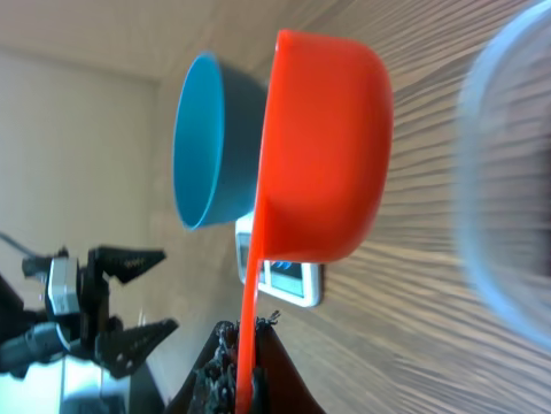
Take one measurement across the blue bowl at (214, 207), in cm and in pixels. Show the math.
True size ≈ 13.3 cm
Edge pixels: (208, 224), (225, 65)
Apparent size = √((225 - 208)² + (224 - 65)²) = 160 px
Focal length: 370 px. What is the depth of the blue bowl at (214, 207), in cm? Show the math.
Depth = focal length · true size / apparent size = 370 · 13.3 / 160 = 30.8 cm
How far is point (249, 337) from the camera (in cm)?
7.4
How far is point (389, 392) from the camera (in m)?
0.256
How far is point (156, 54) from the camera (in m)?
0.856
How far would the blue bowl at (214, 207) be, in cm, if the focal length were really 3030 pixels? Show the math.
Depth = focal length · true size / apparent size = 3030 · 13.3 / 160 = 251.9 cm
